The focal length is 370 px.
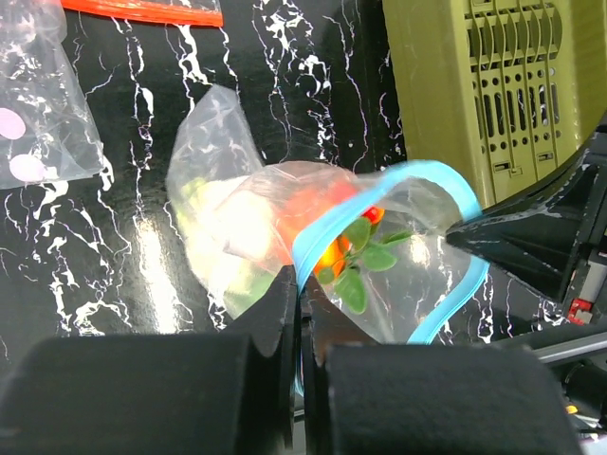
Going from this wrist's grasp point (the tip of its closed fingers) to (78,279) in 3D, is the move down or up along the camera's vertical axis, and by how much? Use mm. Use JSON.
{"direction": "down", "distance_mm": 32}

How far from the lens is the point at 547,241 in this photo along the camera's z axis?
0.682 feet

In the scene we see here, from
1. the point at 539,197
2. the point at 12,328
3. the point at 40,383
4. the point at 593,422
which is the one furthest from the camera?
the point at 593,422

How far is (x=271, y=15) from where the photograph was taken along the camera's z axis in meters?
0.401

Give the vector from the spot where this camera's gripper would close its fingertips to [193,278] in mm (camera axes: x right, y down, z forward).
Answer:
(-123, 34, 267)

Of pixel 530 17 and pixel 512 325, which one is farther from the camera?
pixel 512 325

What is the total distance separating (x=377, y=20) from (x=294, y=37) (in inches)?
4.02

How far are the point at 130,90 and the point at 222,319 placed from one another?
10.54 inches

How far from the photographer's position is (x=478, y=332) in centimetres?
50.2

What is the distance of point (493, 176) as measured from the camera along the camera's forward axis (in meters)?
0.453

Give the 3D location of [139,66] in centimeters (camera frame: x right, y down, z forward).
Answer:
(-17.1, -17.1, 38.1)

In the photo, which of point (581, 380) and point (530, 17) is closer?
point (530, 17)

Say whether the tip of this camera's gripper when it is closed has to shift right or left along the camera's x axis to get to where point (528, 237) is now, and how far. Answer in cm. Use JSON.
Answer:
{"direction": "right", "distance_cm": 13.3}

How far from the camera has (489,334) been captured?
1.661 feet

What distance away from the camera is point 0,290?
1.239 feet

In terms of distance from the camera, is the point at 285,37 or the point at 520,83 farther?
the point at 520,83

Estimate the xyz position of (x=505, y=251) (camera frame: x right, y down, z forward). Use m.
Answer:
(0.127, 0.013, 0.233)

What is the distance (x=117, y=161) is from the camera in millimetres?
387

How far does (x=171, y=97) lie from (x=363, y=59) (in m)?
0.221

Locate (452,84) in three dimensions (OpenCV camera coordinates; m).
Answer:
(0.118, -0.117, 0.293)

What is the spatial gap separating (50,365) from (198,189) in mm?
379

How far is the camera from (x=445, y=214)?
0.260 m

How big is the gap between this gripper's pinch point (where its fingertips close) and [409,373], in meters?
0.116

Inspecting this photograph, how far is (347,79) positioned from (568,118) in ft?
0.950

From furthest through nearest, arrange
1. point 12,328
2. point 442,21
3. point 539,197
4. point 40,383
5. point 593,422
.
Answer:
point 593,422, point 12,328, point 442,21, point 539,197, point 40,383

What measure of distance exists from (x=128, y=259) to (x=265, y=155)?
187mm

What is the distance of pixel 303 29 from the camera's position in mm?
410
